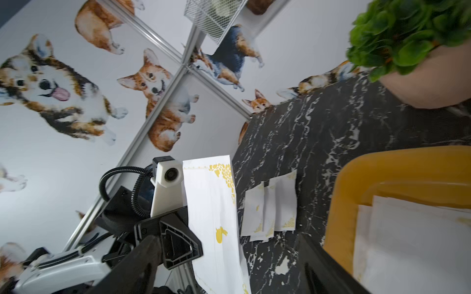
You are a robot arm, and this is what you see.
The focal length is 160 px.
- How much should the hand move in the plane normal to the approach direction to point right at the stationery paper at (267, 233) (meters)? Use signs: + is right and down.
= +0.093, +0.266
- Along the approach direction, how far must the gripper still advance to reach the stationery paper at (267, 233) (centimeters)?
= 21.4
